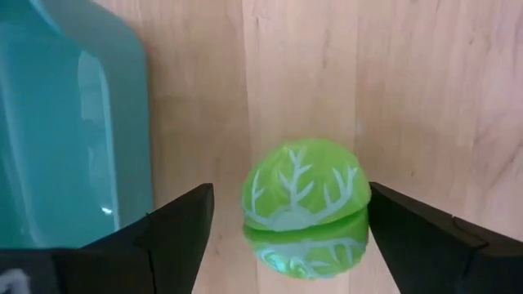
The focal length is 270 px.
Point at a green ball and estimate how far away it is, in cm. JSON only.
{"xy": [306, 198], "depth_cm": 8.5}
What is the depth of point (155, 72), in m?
0.122
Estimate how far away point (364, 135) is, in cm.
11.4
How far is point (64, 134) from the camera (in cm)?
13.6
